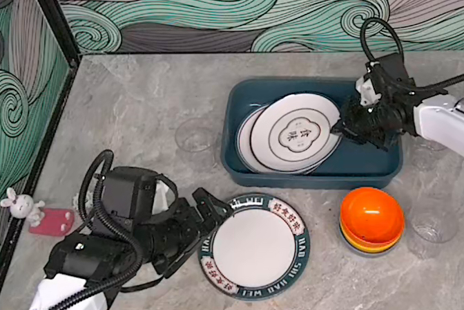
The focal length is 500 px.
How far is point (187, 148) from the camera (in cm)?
103.6
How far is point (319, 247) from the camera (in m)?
0.93
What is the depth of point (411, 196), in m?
1.00
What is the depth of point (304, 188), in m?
0.99
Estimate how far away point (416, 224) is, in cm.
93.4
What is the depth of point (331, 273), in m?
0.90
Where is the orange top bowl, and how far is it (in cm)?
(370, 216), 92.0 cm
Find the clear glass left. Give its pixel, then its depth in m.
(199, 143), 1.044 m
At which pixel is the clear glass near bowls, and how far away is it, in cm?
(427, 232), 94.1 cm
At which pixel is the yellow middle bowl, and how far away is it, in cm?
(355, 243), 86.9 cm
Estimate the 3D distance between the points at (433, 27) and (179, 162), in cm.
69.0
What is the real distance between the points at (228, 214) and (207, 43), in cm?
59.4
